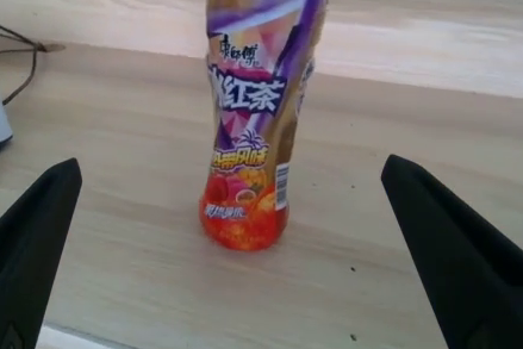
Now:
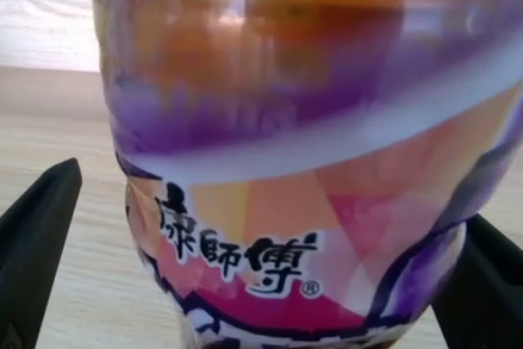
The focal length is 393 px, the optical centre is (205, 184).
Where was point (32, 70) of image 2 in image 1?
[102, 48]
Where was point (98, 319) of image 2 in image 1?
[160, 173]
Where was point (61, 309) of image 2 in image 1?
[139, 168]
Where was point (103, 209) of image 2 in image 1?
[160, 127]
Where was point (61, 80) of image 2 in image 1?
[124, 55]
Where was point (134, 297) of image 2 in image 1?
[180, 166]
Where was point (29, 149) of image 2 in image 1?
[108, 95]
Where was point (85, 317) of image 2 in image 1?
[153, 172]
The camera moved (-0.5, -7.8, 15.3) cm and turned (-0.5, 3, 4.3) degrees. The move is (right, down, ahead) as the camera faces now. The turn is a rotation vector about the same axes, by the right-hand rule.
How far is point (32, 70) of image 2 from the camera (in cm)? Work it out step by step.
In image 1: (102, 48)
Lens distortion: small
With the camera's turn undone = (102, 48) rotated by (0.5, -3, -4.3) degrees = (69, 51)
Shift in x = 69 − 32 = 37 px
Pixels from centre = 69 − 205 = -136 px
Depth = (focal length × move right − pixels from centre × move ahead) ÷ shift = (393 × (-0.5) − (-136) × 15.3) ÷ 37 = (-196.5 − (-2080.8)) ÷ 37 = 1884.3 ÷ 37 = 50.9 cm
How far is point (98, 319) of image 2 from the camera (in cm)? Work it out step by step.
In image 1: (160, 173)
Lens distortion: small
With the camera's turn undone = (160, 173) rotated by (0.5, -3, -4.3) degrees = (138, 174)
Shift in y = 174 − 319 = -145 px
Pixels from centre = 174 − 184 = -10 px
Depth = (focal length × move down − pixels from centre × move ahead) ÷ shift = (393 × (-7.8) − (-10) × 15.3) ÷ (-145) = (-3065.4 − (-153)) ÷ (-145) = -2912.4 ÷ (-145) = 20.1 cm
